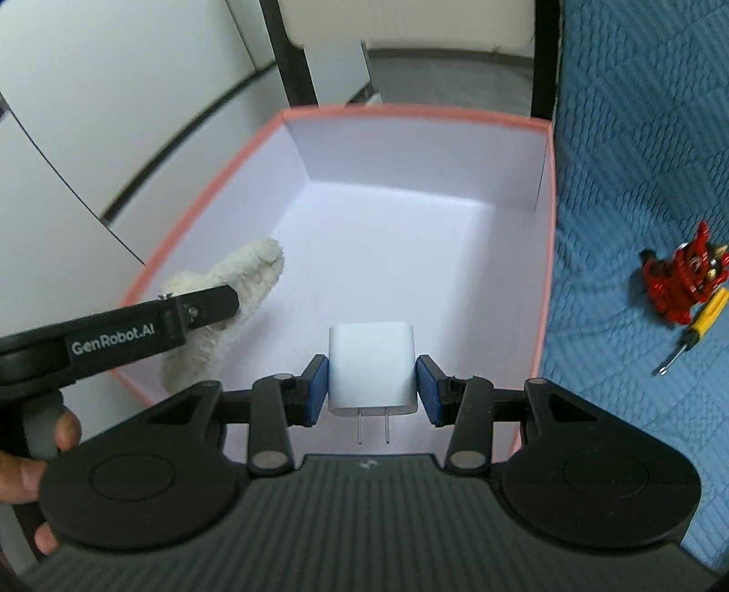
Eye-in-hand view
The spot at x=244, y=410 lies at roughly 3 inches from the camera.
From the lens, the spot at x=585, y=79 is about 8 inches away.
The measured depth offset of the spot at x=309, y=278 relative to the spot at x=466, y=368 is 3 inches.
